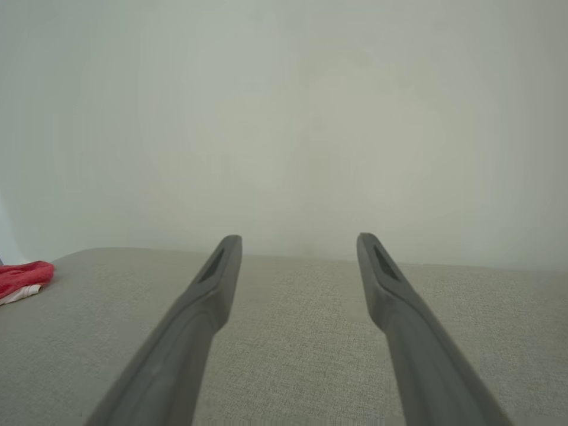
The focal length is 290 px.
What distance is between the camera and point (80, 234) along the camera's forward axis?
2.697 feet

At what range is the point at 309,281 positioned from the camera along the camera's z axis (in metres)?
0.352

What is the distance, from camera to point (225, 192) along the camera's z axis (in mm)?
606

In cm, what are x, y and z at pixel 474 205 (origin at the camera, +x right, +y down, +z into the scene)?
(30.3, -1.3, 43.5)

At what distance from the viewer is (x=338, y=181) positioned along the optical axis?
50.9cm

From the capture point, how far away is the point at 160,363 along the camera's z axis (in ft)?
0.200

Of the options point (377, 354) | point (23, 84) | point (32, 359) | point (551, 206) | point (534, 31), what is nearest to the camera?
point (377, 354)

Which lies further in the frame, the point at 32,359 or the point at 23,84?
the point at 23,84

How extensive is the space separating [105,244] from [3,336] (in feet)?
1.562

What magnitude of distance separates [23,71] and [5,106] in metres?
0.134

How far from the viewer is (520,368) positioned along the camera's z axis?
0.181 m

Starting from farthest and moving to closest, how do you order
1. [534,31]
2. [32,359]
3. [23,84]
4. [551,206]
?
[23,84]
[551,206]
[534,31]
[32,359]

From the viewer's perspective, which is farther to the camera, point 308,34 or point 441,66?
point 308,34

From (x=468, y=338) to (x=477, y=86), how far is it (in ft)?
1.158

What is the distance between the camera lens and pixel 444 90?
41.0cm

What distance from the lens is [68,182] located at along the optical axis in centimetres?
77.5

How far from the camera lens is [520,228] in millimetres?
418

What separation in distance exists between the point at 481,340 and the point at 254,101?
481 millimetres

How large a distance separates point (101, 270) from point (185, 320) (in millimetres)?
514

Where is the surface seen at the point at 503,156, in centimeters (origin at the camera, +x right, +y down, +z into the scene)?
(32.4, -8.5, 40.2)

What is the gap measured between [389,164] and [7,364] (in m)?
0.544

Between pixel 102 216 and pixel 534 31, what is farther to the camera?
pixel 102 216

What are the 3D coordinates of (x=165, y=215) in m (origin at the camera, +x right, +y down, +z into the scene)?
(-0.267, 0.007, 0.684)
